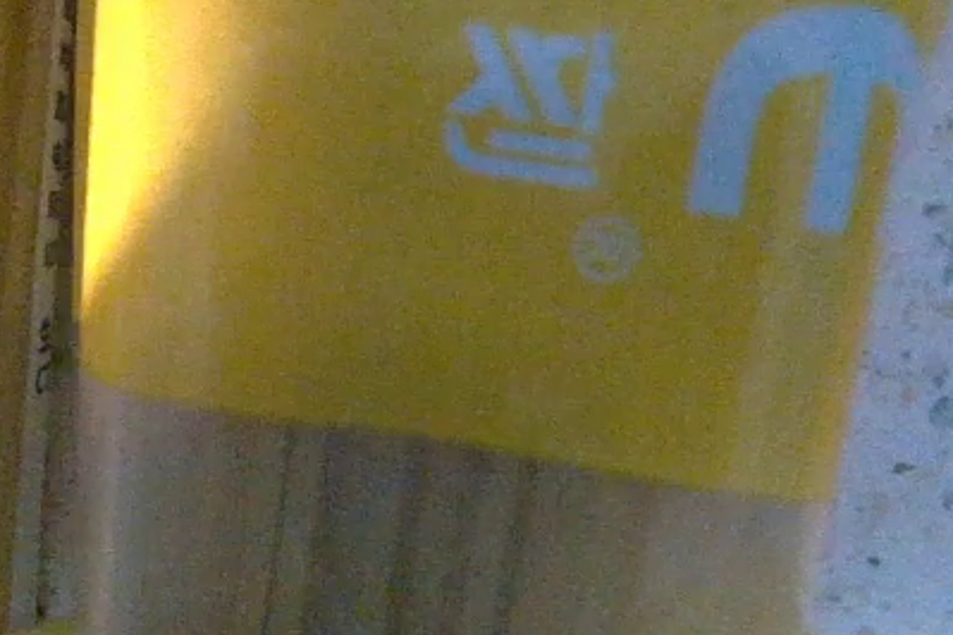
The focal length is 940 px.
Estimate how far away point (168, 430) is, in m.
0.061
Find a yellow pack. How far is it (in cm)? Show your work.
Pixel: (512, 39)
Edge pixels: (91, 87), (900, 112)
Apparent size = √((900 - 91)² + (112 - 87)²) = 809 px
Actual size ≈ 5.2 cm
Distance = focal length · actual size / apparent size = 940 · 5.2 / 809 = 6.0 cm
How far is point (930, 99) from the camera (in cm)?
8.7
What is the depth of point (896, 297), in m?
0.089
